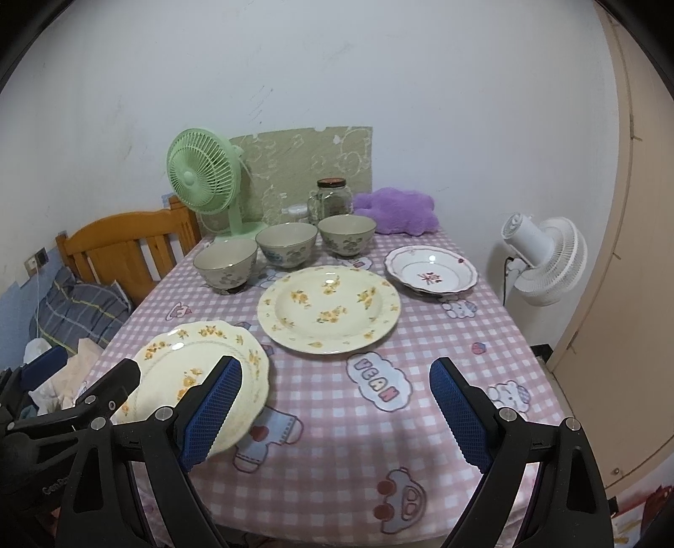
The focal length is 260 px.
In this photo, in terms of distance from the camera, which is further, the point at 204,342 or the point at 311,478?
the point at 204,342

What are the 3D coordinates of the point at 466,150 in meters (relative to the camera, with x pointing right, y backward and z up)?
(0.385, -0.605, 0.402)

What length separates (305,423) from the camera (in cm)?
25.1

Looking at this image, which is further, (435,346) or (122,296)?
(122,296)

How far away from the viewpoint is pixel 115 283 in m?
0.836

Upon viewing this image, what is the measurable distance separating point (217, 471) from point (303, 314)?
0.256 m

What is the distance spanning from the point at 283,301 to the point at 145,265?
82.0 centimetres

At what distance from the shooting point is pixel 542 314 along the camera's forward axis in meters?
0.935

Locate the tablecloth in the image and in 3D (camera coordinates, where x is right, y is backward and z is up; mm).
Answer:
(421, 337), at (123, -348, -69)

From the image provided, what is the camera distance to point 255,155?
2.113 feet

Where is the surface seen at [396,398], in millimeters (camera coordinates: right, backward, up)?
(70, -272, -125)

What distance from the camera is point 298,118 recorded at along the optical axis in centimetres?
58.7

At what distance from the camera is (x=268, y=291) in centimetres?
40.1

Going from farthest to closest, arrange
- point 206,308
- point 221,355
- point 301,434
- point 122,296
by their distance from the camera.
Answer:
point 122,296, point 206,308, point 221,355, point 301,434

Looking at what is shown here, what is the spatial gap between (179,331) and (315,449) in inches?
9.92

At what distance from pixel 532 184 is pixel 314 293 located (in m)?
0.807

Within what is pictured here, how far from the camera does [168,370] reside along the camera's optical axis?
29.3 cm

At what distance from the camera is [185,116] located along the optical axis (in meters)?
0.557
